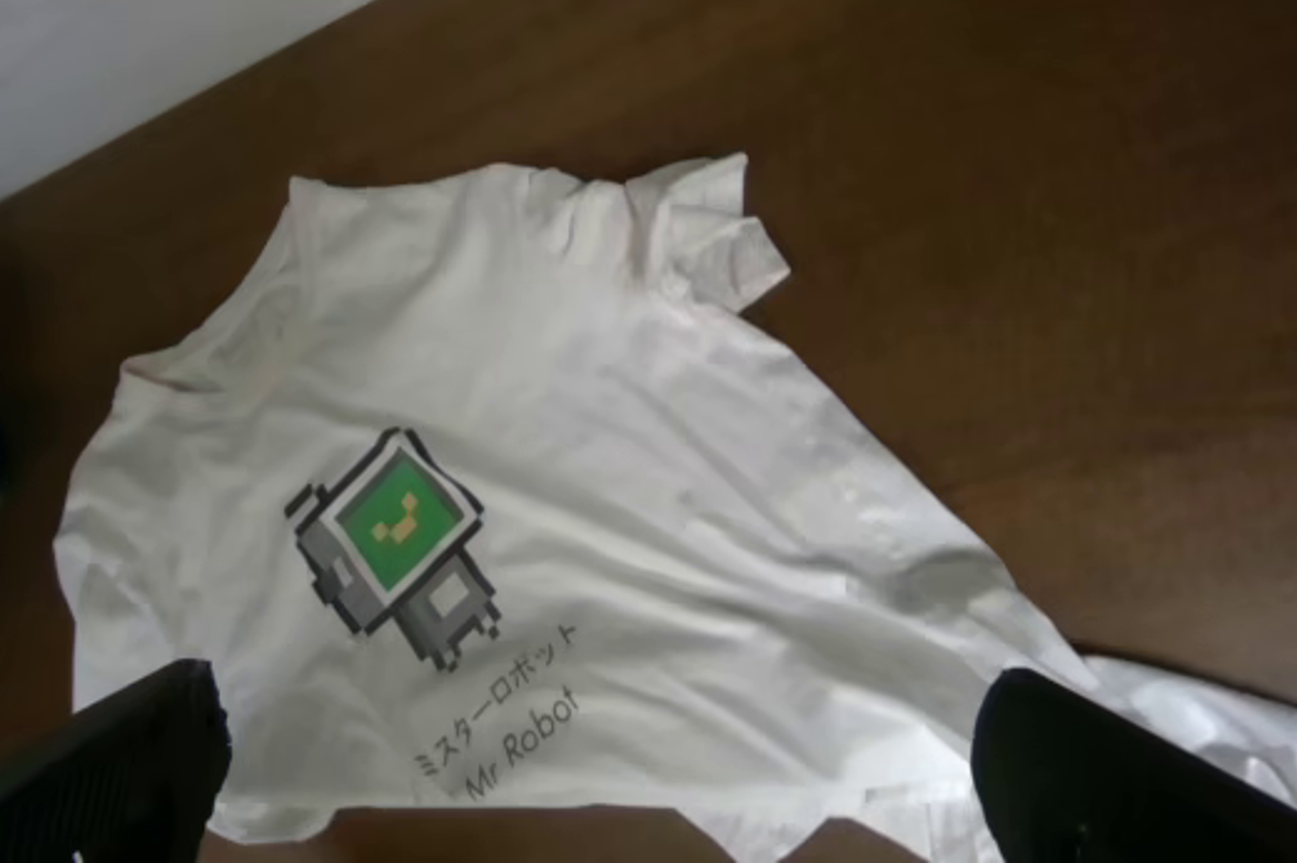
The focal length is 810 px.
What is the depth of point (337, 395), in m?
0.502
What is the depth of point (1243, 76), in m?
0.376
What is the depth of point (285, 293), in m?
0.525
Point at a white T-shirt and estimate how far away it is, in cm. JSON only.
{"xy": [552, 567], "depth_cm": 44.5}
